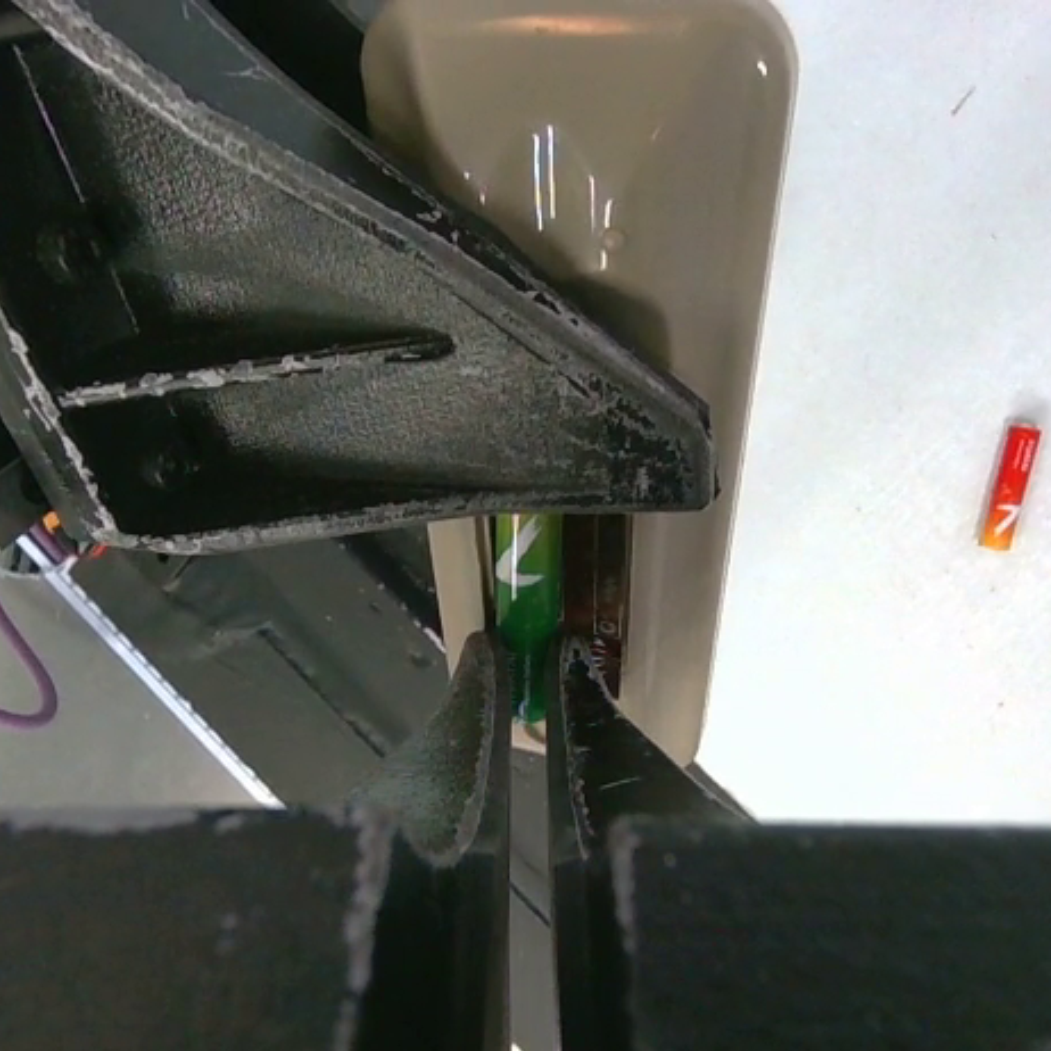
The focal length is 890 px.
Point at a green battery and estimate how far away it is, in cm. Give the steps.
Pixel: (526, 540)
Edge pixels: (497, 621), (560, 621)
Apparent span = 560 - 497 = 63 px
Physical span: about 1.0 cm
Distance from the camera = focal length * physical span / apparent span = 890 * 1.0 / 63 = 14.1 cm
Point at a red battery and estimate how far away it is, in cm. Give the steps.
Pixel: (1022, 437)
Edge pixels: (993, 550), (1026, 424)
Apparent span = sqrt((1026 - 993)^2 + (550 - 424)^2) = 130 px
Physical span: about 4.4 cm
Distance from the camera = focal length * physical span / apparent span = 890 * 4.4 / 130 = 30.1 cm
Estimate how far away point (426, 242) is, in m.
0.097
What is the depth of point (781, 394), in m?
0.328
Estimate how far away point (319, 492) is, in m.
0.121
